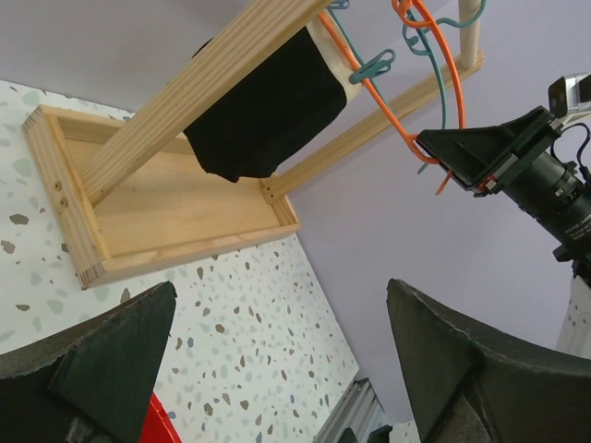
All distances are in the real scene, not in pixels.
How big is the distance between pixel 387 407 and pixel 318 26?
3.016 feet

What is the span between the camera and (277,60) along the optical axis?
419 mm

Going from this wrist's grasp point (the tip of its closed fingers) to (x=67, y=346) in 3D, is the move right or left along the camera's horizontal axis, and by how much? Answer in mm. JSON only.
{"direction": "left", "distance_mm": 46}

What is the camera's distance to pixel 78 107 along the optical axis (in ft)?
1.89

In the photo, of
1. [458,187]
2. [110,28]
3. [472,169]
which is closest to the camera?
[472,169]

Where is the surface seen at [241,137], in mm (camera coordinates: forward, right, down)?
(461, -77, -112)

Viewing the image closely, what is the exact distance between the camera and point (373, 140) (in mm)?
913

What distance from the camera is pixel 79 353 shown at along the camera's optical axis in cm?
8.2

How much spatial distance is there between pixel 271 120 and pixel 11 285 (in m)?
0.34

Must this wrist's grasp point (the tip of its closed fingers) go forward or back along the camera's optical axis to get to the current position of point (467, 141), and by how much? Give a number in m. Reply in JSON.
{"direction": "forward", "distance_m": 0.228}

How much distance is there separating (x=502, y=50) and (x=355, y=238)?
543 mm

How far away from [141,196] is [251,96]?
0.28 meters

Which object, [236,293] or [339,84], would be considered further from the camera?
[236,293]

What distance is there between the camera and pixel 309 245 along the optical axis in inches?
39.86

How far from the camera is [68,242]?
453 mm

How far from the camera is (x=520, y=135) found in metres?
0.35

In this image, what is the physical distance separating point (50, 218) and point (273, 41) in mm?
358

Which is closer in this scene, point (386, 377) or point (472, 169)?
point (472, 169)

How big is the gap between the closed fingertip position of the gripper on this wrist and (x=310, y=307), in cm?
77.4

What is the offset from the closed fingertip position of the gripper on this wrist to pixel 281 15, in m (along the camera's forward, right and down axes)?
(0.181, -0.010, -0.217)

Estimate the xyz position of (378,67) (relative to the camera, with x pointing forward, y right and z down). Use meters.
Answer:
(0.414, 0.089, -0.181)

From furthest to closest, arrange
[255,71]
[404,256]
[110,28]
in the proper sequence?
[404,256] > [110,28] > [255,71]

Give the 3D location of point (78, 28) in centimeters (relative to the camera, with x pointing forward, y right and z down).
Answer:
(47.2, -29.6, -26.1)

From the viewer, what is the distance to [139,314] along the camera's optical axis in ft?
0.37

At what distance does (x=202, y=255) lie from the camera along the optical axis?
2.077 ft

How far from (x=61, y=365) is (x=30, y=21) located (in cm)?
53.5

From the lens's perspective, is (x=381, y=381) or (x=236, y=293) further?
(x=381, y=381)
